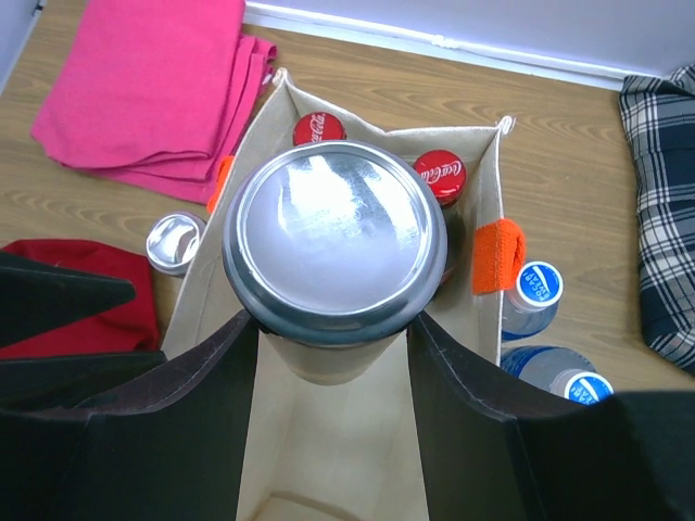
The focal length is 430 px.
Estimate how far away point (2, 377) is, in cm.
14.1
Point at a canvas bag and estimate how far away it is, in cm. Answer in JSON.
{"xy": [333, 455], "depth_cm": 44.6}
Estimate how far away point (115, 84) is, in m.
0.548
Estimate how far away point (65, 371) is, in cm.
15.9
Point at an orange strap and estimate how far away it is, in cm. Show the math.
Location: (501, 239)
Opposite edges: (498, 219), (498, 290)
Size in the image = 290 - 219 = 71 px
Actual size ≈ 3.7 cm
Distance from the camera = focal length × actual size / size in the image = 430 × 3.7 / 71 = 22.4 cm
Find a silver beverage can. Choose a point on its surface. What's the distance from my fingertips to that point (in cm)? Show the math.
Where the fingertips would meet: pixel (332, 319), depth ≈ 14.9 cm
Silver beverage can: pixel (333, 236), depth ≈ 10.9 cm
Ahead = object depth - fingertip depth = 10.9 - 14.9 = -4.0 cm
Right of the fingertips ≈ 0.2 cm
Down from the fingertips ≈ -2.6 cm
Distance = √(ahead² + right² + down²) = √((-4.0)² + 0.2² + (-2.6)²) = 4.8 cm
